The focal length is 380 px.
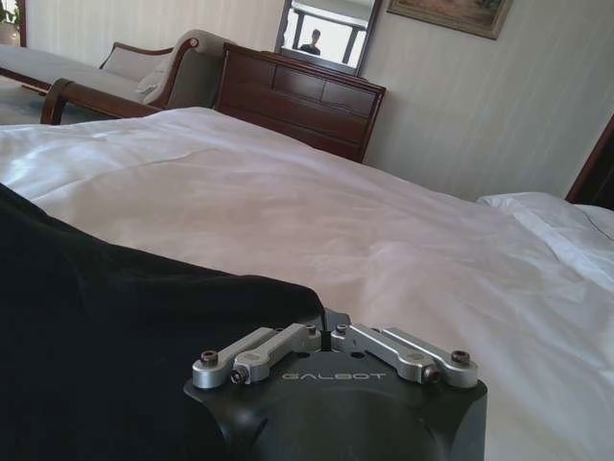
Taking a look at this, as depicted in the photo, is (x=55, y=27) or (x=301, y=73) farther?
(x=55, y=27)

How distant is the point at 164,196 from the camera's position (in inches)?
20.75

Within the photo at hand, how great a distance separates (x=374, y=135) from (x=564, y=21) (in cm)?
142.1

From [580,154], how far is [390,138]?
53.40 inches

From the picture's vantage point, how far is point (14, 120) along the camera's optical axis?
2.564 metres

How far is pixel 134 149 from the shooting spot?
0.673m

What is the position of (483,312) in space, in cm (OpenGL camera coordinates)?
(21.3, -9.4, -43.9)

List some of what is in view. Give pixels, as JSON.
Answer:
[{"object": "black fabric", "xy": [115, 317]}]

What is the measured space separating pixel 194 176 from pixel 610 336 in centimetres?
64.3

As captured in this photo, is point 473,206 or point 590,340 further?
point 473,206

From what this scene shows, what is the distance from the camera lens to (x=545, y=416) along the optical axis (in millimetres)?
323

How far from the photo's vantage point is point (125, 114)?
127.0cm

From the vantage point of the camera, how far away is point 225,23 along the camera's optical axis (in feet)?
9.694

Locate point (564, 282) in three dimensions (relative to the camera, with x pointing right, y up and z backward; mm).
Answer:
(439, -83, -620)

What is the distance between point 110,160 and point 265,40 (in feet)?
8.959

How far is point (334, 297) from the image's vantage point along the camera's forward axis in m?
0.401

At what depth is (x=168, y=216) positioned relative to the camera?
478mm
